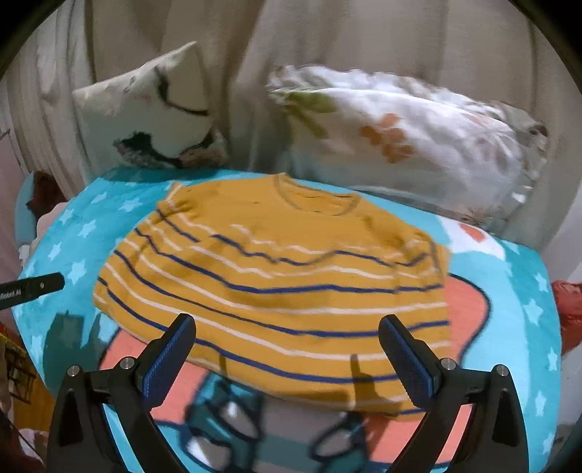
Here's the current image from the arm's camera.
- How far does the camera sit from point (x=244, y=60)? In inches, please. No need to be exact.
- 11 in
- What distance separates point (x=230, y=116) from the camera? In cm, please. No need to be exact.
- 37 cm
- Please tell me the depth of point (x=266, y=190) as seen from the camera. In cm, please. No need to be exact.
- 35 cm
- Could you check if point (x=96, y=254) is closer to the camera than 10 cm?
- No
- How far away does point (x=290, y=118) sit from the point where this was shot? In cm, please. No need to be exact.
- 32 cm
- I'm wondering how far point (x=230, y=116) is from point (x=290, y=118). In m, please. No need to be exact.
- 0.14 m
